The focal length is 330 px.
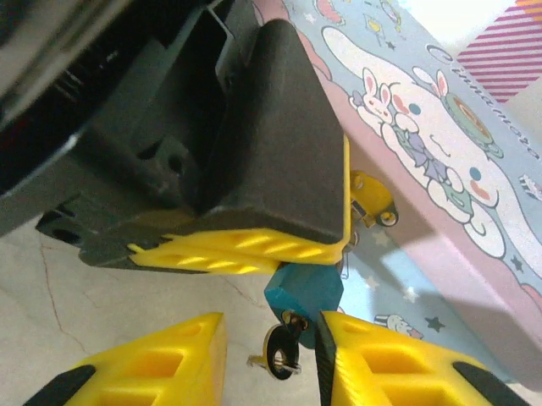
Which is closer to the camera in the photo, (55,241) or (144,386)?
(144,386)

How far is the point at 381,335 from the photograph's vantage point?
0.244 feet

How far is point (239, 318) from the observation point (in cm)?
13.8

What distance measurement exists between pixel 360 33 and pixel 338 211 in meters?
0.109

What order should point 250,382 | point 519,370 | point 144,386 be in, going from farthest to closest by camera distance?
point 250,382, point 519,370, point 144,386

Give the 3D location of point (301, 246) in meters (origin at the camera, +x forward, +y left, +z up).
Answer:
(0.071, -0.007, -0.009)

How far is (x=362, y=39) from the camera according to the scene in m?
0.144

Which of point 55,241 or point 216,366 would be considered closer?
point 216,366

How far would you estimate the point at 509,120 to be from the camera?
0.175m

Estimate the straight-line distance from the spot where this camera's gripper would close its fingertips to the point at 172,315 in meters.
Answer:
0.052

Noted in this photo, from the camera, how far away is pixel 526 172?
0.151m

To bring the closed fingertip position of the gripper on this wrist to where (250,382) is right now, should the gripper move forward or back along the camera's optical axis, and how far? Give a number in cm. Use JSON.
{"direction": "forward", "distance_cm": 3.5}

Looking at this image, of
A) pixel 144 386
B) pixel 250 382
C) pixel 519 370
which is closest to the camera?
pixel 144 386

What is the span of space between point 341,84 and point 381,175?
0.037m

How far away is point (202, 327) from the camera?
0.081 m

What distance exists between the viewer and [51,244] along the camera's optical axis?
0.120 metres

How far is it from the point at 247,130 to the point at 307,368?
0.118 m

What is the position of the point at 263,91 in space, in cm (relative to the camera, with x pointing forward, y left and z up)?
(6.6, 0.1, 2.2)

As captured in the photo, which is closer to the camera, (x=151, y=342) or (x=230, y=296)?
(x=151, y=342)

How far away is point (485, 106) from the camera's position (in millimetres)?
169

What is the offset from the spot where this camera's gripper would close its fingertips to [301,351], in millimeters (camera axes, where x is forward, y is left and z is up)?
(51, -14, -29)

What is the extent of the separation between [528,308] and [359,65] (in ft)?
0.335

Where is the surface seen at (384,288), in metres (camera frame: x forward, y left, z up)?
(0.126, -0.045, -0.032)

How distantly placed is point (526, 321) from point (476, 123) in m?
0.094

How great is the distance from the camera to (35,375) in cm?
10.1

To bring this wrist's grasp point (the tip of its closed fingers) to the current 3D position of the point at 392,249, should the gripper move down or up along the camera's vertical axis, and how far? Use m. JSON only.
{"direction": "up", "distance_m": 0.019}

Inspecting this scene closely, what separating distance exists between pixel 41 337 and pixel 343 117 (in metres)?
0.121
